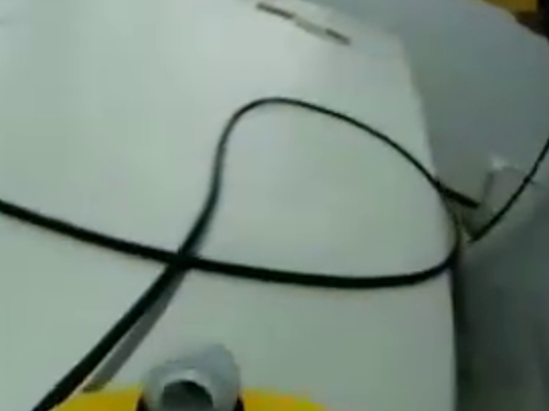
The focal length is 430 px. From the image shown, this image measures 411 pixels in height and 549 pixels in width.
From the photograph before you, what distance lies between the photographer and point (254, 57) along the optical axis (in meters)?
0.629

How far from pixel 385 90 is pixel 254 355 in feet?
2.247

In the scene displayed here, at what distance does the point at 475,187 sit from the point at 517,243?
8.304 feet

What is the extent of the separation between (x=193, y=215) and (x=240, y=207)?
0.038m

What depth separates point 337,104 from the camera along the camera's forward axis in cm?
56.9

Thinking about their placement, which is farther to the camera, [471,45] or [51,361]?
[471,45]

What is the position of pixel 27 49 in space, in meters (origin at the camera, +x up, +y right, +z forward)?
(0.173, -0.263, 0.388)

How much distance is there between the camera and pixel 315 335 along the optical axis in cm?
21.6

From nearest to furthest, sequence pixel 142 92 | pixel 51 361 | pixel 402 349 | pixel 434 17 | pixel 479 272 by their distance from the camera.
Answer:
pixel 51 361 → pixel 402 349 → pixel 479 272 → pixel 142 92 → pixel 434 17

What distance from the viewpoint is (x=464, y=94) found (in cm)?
228.6

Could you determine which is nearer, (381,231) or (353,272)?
(353,272)

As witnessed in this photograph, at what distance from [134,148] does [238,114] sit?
13.7cm

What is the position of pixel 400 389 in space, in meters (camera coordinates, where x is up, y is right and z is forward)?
(-0.095, 0.070, 0.204)

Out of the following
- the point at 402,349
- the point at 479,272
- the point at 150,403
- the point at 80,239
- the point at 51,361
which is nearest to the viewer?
the point at 150,403

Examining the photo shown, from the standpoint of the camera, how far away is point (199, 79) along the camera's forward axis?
463mm

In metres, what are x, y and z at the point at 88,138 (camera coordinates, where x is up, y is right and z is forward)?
(0.049, -0.133, 0.286)

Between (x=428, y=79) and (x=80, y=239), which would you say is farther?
(x=428, y=79)

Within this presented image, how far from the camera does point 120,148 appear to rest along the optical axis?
0.953 ft

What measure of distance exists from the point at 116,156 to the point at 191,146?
6.7cm

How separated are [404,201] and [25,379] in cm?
34.4

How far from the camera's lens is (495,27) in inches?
80.40

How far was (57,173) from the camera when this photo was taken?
0.242 m

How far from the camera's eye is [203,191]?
0.286 meters
